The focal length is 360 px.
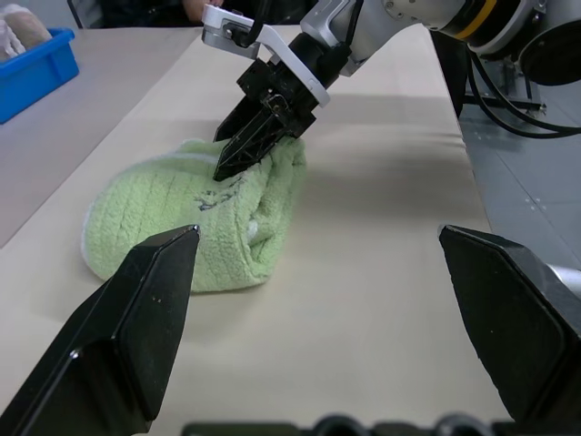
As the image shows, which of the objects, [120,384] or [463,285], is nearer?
[120,384]

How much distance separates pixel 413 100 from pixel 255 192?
0.272 m

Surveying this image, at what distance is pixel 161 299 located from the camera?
7.4cm

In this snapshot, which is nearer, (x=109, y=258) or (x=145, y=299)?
(x=145, y=299)

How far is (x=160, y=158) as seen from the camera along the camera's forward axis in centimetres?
27.6

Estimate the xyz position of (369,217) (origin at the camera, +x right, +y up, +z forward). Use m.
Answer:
(0.063, 0.001, 0.288)

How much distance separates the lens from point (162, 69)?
0.548 metres

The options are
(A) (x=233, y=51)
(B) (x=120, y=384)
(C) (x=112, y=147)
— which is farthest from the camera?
(C) (x=112, y=147)

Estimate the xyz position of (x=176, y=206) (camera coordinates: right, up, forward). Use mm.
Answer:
(-75, 8, 238)

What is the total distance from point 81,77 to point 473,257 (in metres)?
0.635

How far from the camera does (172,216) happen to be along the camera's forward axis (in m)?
0.234

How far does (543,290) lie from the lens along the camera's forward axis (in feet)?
0.211

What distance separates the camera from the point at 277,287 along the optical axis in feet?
0.805

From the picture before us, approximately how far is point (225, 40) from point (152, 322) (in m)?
0.247

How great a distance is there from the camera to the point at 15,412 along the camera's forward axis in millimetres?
51

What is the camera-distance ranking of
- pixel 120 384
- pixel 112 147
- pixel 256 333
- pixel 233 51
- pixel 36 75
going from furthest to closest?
pixel 36 75 > pixel 112 147 > pixel 233 51 > pixel 256 333 > pixel 120 384

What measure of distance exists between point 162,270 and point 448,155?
330 mm

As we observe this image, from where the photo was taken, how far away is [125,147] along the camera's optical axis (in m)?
0.387

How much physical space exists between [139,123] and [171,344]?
0.402m

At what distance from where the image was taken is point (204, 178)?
25.8 centimetres

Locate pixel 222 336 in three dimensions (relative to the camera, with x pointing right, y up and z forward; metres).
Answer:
(-0.042, -0.073, 0.222)

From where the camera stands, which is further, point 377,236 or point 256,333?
point 377,236
